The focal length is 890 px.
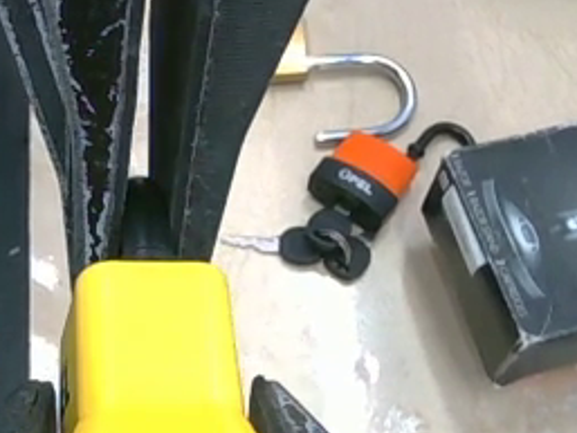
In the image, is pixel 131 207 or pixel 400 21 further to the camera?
pixel 400 21

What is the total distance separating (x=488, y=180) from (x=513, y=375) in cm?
8.8

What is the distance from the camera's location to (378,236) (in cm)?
48.2

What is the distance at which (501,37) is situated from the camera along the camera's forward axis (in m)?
0.55

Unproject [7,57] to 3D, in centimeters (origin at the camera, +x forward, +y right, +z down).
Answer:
(53.0, -17.1, -9.7)

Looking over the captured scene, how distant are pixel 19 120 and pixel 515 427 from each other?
1.042 ft

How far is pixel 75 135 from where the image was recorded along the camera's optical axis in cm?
13.0

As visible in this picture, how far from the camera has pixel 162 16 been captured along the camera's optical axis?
0.14 metres

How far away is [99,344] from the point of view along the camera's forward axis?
4.53 inches

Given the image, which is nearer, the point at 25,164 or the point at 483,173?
the point at 483,173

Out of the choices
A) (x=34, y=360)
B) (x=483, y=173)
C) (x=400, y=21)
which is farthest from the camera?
(x=400, y=21)

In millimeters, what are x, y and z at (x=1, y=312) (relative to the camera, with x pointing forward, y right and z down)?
(450, -152, 51)

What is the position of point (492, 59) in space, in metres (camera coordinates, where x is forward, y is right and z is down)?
(0.541, 0.116, -0.090)

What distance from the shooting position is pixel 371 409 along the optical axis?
437mm

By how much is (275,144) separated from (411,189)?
0.260 feet

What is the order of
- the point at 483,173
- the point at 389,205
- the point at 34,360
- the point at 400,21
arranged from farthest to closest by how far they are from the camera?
1. the point at 400,21
2. the point at 389,205
3. the point at 34,360
4. the point at 483,173

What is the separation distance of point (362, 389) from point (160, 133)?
12.60 inches

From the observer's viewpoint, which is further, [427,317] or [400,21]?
[400,21]

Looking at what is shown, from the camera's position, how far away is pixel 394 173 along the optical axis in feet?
1.56

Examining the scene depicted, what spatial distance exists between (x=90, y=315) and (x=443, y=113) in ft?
1.39

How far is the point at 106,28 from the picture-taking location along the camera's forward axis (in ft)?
0.40

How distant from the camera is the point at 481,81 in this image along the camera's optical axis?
1.751ft

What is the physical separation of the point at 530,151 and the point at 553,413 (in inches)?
5.04
